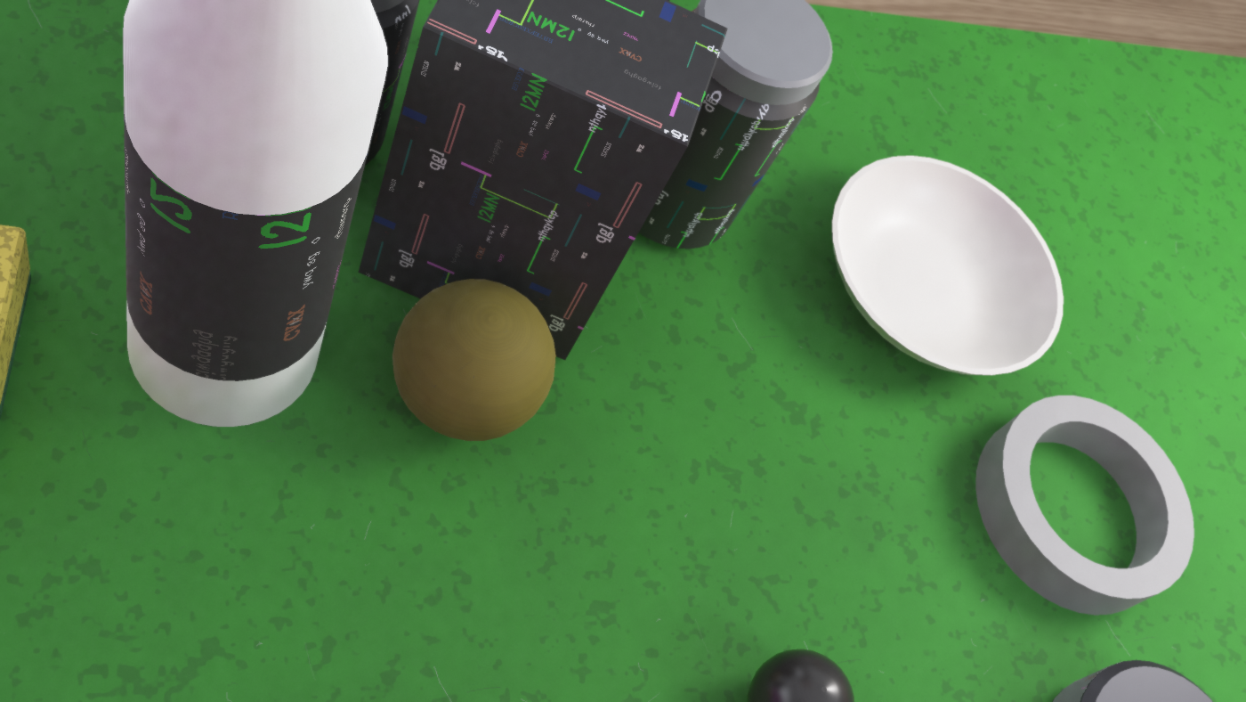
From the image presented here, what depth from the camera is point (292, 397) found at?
0.53 m

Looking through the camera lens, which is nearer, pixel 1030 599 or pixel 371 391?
pixel 371 391

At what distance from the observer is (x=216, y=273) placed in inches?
16.58

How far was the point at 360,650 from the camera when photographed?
491 millimetres

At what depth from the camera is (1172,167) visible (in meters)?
0.79

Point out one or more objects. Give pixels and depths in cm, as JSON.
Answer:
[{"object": "bowl", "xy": [946, 266], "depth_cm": 68.2}]

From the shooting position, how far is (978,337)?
663 mm

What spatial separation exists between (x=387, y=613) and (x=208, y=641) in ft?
0.22

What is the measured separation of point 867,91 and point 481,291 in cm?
32.4

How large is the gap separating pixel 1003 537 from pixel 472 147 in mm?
310

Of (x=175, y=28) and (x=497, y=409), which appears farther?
(x=497, y=409)

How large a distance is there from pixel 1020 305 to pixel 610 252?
26.6 centimetres

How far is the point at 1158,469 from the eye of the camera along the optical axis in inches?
24.88

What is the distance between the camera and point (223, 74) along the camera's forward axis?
13.84 inches

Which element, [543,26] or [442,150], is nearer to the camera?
[543,26]

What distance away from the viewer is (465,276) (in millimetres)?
551

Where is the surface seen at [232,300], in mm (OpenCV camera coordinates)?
(-132, -17, 436)

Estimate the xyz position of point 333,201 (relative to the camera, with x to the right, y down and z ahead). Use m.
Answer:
(-0.093, -0.048, 0.410)
